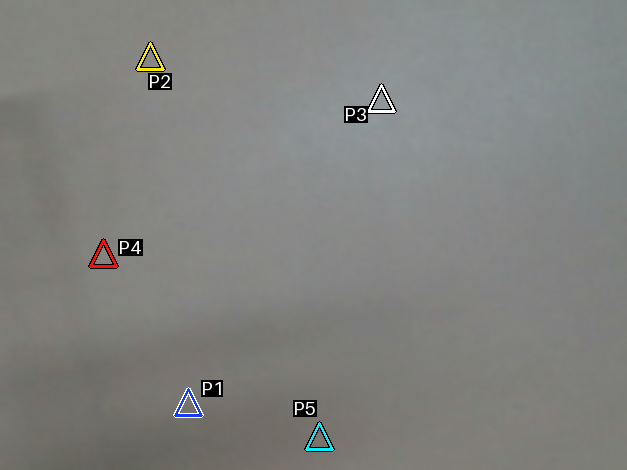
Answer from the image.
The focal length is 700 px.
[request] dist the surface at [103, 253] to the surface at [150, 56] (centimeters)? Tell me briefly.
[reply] ~17.7 centimetres
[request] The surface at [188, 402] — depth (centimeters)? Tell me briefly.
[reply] About 63.3 centimetres from the camera.
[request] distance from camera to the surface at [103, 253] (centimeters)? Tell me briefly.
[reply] 62.7 centimetres or so.
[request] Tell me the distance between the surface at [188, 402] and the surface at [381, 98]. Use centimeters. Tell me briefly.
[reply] Just about 32.4 centimetres.
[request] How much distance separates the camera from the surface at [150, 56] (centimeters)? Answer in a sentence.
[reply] I'd estimate 61.9 centimetres.
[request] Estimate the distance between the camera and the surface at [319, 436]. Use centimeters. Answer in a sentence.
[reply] The depth is 63.4 centimetres.
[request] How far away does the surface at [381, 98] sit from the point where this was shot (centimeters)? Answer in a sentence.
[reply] The surface at [381, 98] sits about 61.9 centimetres away.
